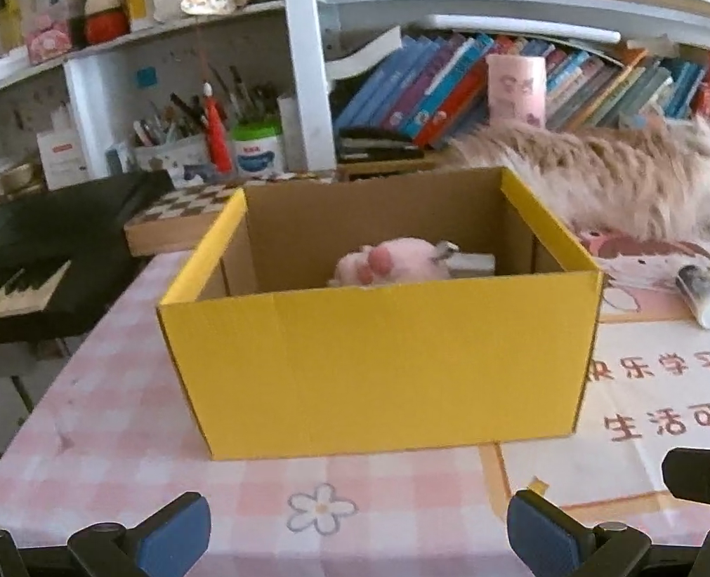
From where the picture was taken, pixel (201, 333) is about 26.9 centimeters away.
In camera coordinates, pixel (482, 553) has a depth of 24.1 centimeters.
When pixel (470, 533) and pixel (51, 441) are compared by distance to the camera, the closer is pixel (470, 533).
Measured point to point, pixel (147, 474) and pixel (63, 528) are 6.9 centimeters apart.
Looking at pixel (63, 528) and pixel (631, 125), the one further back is pixel (631, 125).
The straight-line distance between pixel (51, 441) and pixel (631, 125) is 83.7 centimeters.
